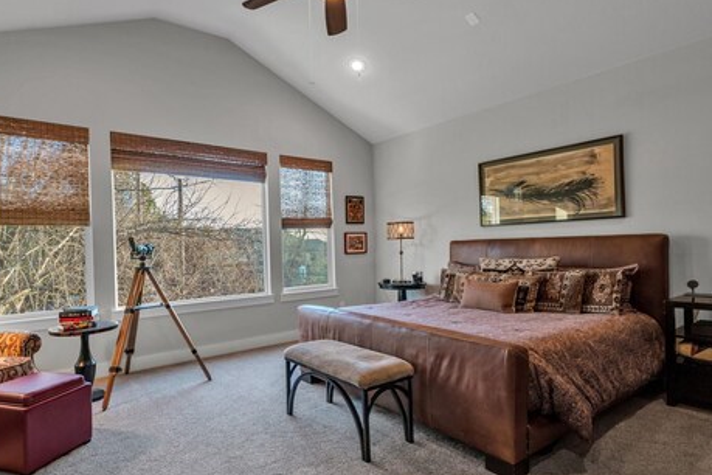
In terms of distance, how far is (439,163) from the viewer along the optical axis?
535cm

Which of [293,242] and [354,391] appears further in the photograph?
[293,242]

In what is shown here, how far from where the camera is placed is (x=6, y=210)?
10.6ft

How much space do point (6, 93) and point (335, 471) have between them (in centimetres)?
386

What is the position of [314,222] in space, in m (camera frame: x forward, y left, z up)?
(5.44, 0.57, 0.18)

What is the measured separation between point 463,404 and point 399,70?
346 centimetres

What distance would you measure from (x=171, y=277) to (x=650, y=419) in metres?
4.15

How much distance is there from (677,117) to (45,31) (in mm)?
5350

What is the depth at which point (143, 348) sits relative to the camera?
3.94 metres

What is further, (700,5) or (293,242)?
(293,242)

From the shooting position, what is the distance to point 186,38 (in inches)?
174

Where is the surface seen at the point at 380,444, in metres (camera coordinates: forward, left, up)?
(2.50, -0.13, -1.22)

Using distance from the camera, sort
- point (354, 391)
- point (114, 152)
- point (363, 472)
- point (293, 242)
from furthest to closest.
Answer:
point (293, 242) → point (114, 152) → point (354, 391) → point (363, 472)

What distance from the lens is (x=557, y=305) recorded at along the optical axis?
3.70 metres

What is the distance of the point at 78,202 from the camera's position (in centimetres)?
360

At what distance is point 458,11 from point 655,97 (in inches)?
69.4

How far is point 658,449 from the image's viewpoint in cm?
257

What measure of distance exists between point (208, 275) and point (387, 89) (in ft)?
9.52

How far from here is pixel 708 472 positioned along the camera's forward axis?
91.7 inches

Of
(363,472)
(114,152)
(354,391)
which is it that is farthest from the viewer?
(114,152)

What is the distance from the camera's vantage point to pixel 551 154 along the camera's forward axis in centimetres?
445

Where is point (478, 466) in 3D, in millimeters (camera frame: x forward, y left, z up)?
(2281, -621, -1193)

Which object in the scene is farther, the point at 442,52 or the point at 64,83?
the point at 442,52
